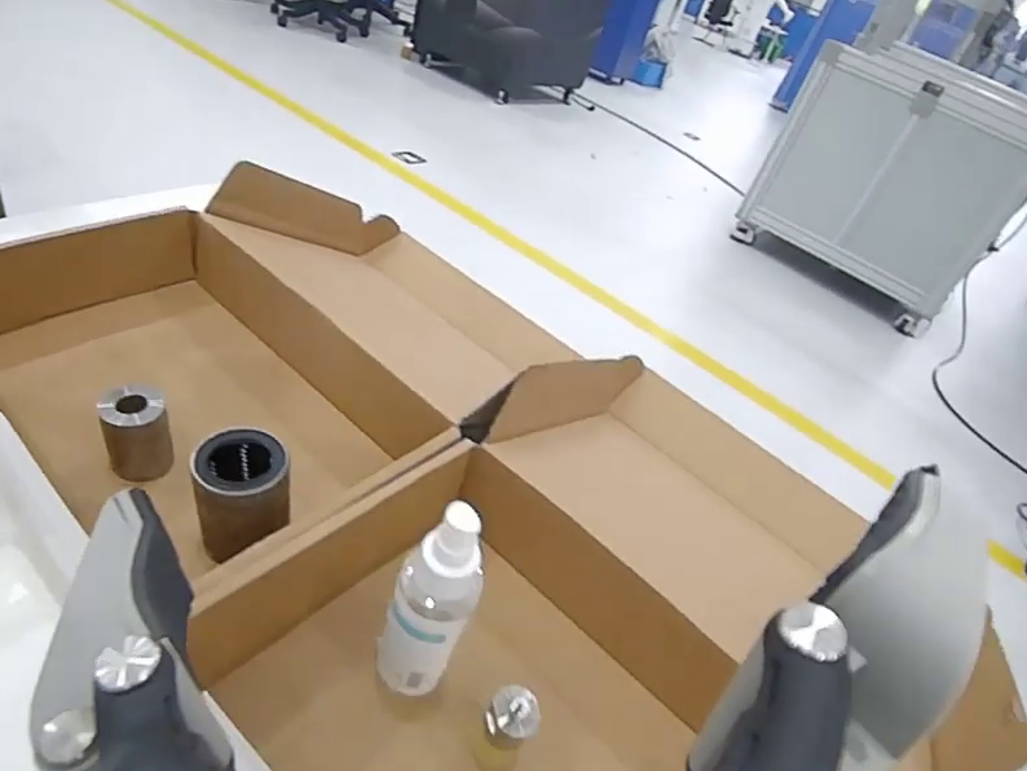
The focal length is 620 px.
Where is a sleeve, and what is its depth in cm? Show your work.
Position in the image: (247, 493)
Edge pixels: (196, 501), (290, 484)
Size in the image = √((290 - 196)² + (501 - 484)²) = 96 px
Real size ≈ 4.9 cm
Distance from the camera = focal length · real size / size in the image = 620 · 4.9 / 96 = 31.6 cm
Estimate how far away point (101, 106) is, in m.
2.167
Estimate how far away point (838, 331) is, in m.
2.230
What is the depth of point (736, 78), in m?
5.525
